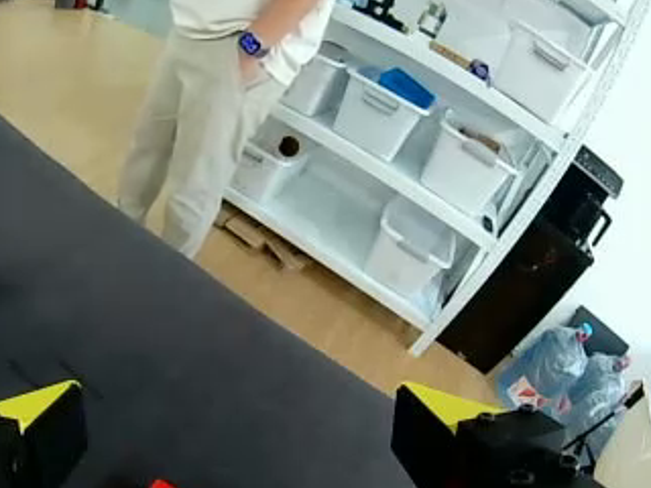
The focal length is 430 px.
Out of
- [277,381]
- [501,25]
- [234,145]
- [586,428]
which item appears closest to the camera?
[277,381]

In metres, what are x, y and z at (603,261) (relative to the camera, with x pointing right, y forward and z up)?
(1.202, 1.565, -0.076)

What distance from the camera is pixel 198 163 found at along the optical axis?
98.2 cm

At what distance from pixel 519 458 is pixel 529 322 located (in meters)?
1.727

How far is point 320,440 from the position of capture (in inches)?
13.49

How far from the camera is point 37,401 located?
0.253 ft

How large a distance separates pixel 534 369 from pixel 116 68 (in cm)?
291.8

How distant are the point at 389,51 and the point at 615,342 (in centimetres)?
163.7

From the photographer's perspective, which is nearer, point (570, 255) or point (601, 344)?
point (570, 255)

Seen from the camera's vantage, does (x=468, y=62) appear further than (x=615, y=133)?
No

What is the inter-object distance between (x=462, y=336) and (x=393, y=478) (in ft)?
4.850

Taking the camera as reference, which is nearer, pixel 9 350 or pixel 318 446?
pixel 9 350

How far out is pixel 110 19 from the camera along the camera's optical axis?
3.194m

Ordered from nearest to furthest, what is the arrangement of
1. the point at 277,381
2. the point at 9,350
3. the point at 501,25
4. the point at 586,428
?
1. the point at 9,350
2. the point at 277,381
3. the point at 586,428
4. the point at 501,25

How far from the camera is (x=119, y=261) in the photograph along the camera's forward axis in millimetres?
386

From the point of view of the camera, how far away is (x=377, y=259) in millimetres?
1582

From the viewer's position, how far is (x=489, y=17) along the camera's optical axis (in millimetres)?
1454

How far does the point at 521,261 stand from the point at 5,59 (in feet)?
9.814

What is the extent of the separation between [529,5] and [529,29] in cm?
50.1

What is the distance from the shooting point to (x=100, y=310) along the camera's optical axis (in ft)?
1.101

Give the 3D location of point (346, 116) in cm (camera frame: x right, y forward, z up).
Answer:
(7.9, 139.3, 42.2)

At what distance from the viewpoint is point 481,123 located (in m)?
1.629

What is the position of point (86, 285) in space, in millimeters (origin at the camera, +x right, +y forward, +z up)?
(-215, 346, -39)
